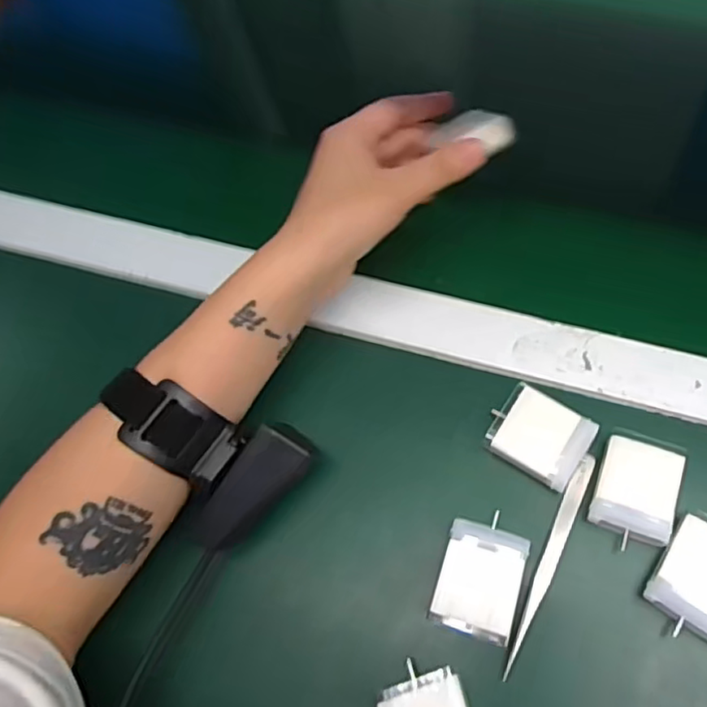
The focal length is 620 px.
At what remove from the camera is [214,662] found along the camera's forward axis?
0.334m

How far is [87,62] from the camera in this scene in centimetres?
72.7

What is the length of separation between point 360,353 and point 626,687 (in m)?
0.224

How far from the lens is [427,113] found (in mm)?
373

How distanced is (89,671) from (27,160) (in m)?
0.552

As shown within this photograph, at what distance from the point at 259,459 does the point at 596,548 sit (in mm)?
183

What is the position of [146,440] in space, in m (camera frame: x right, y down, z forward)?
(-0.093, 0.040, 0.316)

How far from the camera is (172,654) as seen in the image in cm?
33.3

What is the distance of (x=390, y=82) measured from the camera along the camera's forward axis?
6.983 ft

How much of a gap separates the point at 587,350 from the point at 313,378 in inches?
6.47

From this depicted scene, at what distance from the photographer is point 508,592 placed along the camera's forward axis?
30.6 cm

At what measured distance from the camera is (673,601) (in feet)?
0.935

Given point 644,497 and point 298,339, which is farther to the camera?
point 298,339

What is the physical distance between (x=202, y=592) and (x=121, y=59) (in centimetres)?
65.9

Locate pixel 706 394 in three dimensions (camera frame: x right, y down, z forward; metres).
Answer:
(0.207, 0.024, 0.331)

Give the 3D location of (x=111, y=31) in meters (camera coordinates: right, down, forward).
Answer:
(-0.261, -0.365, 0.739)

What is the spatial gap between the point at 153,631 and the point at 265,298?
0.571 ft

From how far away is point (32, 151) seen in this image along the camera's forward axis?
0.706 m

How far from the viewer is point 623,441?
1.039 ft
